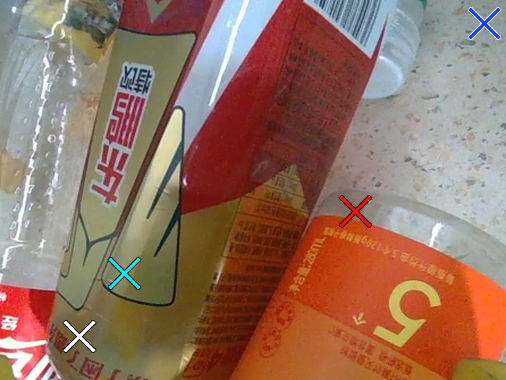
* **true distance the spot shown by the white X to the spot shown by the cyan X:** 1 inch.
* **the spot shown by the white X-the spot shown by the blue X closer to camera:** The spot shown by the white X.
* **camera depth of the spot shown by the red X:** 4 inches.
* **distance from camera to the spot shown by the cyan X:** 4 inches.
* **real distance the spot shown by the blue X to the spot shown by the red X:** 5 inches.
